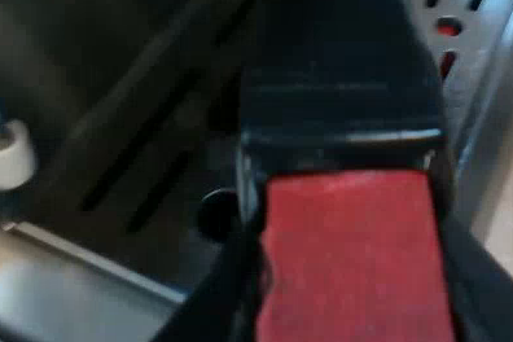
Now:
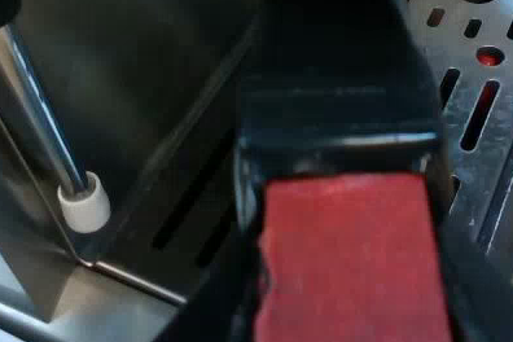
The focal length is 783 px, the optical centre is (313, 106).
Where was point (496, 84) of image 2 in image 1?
[455, 55]
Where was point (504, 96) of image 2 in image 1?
[462, 67]
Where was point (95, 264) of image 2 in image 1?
[16, 227]
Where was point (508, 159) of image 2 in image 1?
[462, 130]
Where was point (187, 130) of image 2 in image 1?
[126, 89]
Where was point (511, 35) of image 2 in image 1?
[471, 7]
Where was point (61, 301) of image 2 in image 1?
out of view
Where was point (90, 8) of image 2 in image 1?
out of view
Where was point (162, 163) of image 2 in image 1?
[97, 123]
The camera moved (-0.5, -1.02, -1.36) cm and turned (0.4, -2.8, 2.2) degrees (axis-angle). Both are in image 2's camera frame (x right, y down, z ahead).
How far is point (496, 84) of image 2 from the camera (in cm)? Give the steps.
Match in image 1: (455, 55)
Lens distortion: small
With the camera's turn undone = (455, 55) rotated by (-0.4, 2.8, -2.2) degrees = (493, 54)
Parallax in y = 54 - 84 = -30 px
Pixels from centre = 54 - 106 = -52 px
Depth = (focal length * move down - pixels from centre * move ahead) / parallax = (783 * (-1.02) - (-52) * (-1.36)) / (-30) = (-798.66 - 70.72) / (-30) = -869.38 / (-30) = 29.0 cm
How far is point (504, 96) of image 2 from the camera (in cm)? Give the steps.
Match in image 1: (462, 67)
Lens distortion: small
With the camera's turn undone = (462, 67) rotated by (-0.4, 2.8, -2.2) degrees = (500, 66)
Parallax in y = 66 - 96 = -30 px
Pixels from centre = 66 - 106 = -40 px
Depth = (focal length * move down - pixels from centre * move ahead) / parallax = (783 * (-1.02) - (-40) * (-1.36)) / (-30) = (-798.66 - 54.4) / (-30) = -853.06 / (-30) = 28.4 cm
